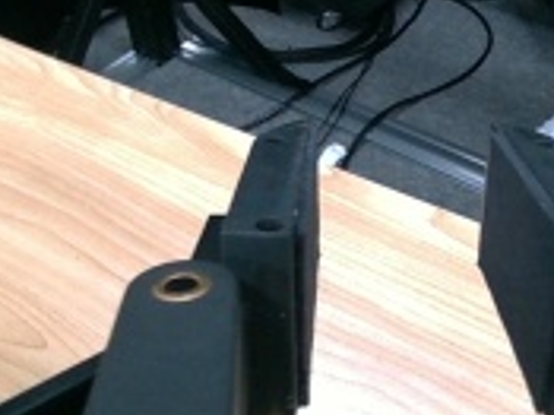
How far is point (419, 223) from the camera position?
0.379m

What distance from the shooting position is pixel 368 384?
0.317 meters

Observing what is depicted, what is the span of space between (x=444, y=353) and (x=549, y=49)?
141.3cm

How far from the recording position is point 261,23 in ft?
5.538

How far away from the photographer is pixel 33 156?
1.481 ft

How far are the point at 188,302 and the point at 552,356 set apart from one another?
0.138ft

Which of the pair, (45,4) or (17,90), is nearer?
(17,90)

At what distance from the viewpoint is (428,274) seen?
13.97 inches

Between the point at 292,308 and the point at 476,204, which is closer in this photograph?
the point at 292,308

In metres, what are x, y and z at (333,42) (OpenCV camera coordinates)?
(0.138, -0.392, 1.610)

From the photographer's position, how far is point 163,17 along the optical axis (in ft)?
4.993

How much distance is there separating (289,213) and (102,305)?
0.306 metres

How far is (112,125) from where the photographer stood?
466 mm

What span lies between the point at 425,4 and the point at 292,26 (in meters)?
0.354

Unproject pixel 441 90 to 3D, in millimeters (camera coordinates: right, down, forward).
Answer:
(360, -255, 1460)

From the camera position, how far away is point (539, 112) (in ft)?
4.535

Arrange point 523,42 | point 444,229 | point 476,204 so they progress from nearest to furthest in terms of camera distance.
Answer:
point 444,229, point 476,204, point 523,42

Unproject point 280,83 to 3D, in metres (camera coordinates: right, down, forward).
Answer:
(0.010, -0.273, 1.513)

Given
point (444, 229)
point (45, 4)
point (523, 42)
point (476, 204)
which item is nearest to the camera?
point (444, 229)

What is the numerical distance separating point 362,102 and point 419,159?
0.684ft

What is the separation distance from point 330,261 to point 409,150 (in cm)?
100.5

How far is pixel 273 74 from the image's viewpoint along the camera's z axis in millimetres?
1496

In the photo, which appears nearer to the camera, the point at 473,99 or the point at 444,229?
the point at 444,229
